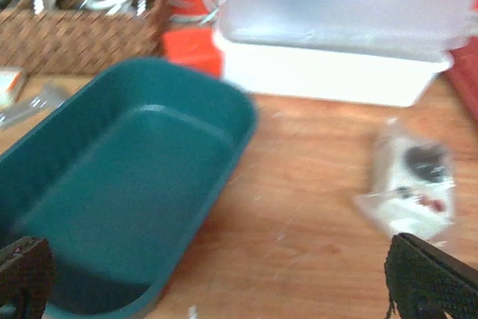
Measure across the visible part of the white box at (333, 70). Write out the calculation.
Physical size ≈ 23.8 cm
Edge pixels: (224, 60), (431, 80)
Apparent size = √((431 - 224)² + (80 - 60)²) = 208 px
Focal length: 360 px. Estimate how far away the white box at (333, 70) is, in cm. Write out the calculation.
Distance = focal length × physical size / apparent size = 360 × 23.8 / 208 = 41.2 cm
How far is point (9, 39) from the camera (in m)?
0.40
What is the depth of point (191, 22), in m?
0.57
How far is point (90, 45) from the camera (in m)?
0.40
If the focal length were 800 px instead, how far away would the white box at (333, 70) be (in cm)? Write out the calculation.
Distance = focal length × physical size / apparent size = 800 × 23.8 / 208 = 91.5 cm
